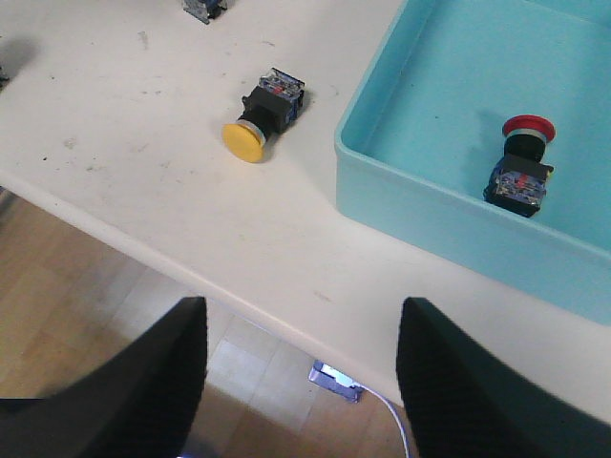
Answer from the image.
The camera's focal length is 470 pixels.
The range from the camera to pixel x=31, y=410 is 0.065 metres.
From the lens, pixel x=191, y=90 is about 0.421 metres away.
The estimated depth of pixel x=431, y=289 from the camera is 0.354 metres.
